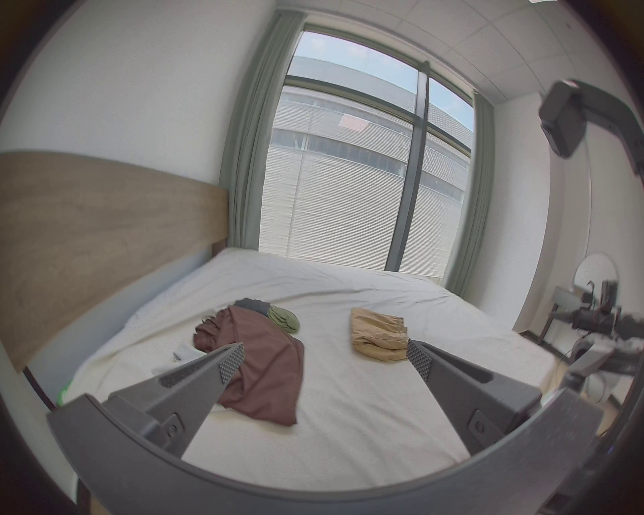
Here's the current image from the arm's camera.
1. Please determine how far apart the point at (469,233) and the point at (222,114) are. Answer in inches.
Looks like 102.2 in.
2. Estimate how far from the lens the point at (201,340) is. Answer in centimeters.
About 38.6 cm from the camera.
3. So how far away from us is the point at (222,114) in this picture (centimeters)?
The point at (222,114) sits about 90.9 cm away.
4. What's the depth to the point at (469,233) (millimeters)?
I'd say 1599 mm.
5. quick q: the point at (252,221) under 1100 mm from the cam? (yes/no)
No
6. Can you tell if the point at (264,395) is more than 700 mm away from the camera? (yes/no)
No
